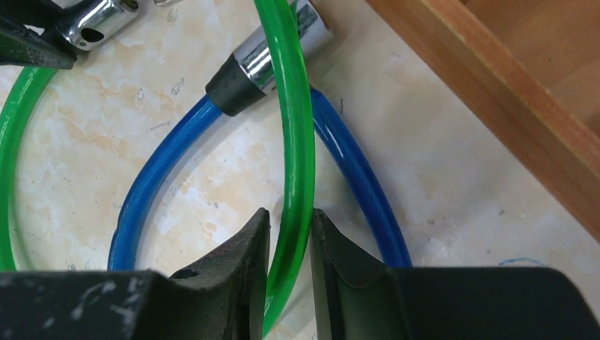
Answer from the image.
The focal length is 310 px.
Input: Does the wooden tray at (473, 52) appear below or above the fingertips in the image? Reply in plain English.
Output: The wooden tray at (473, 52) appears above the fingertips in the image.
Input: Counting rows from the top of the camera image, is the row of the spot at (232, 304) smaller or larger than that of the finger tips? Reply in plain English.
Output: The row number is larger for the spot at (232, 304).
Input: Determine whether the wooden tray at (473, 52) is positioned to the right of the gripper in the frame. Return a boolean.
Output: true
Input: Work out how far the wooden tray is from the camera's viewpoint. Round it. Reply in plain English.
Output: That's 9 centimeters.
